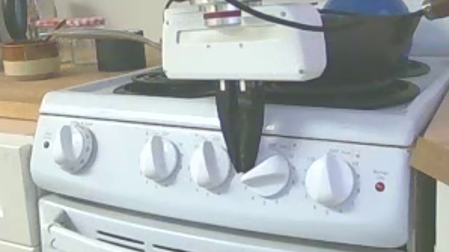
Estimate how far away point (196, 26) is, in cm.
63.6
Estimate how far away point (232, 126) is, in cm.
62.1
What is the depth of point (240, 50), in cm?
59.4
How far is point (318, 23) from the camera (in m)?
0.565
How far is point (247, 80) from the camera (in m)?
0.600
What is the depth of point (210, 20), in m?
0.600
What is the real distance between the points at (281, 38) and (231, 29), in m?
0.065
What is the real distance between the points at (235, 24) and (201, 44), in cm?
5.2
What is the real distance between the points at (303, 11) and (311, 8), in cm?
1.5
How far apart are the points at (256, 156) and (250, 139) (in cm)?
2.4
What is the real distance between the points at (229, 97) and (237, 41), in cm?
6.3
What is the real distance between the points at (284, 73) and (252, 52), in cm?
4.2
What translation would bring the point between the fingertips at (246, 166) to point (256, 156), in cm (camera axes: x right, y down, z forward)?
1.1, -1.2, -0.4
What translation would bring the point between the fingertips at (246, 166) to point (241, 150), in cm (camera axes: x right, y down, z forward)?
-0.5, -2.0, -1.3
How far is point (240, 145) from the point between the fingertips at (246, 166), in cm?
2.8
